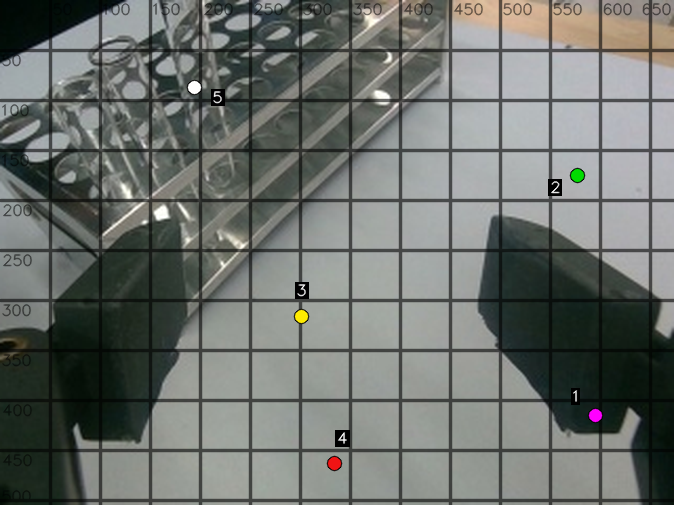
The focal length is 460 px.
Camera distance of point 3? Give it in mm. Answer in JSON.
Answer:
{"answer_mm": 204}
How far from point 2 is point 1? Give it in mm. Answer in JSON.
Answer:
{"answer_mm": 201}
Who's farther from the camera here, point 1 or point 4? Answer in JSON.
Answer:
{"answer": "point 4"}
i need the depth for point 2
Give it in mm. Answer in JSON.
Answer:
{"answer_mm": 250}
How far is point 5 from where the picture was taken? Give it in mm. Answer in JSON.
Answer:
{"answer_mm": 166}
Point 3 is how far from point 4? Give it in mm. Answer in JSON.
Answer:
{"answer_mm": 63}
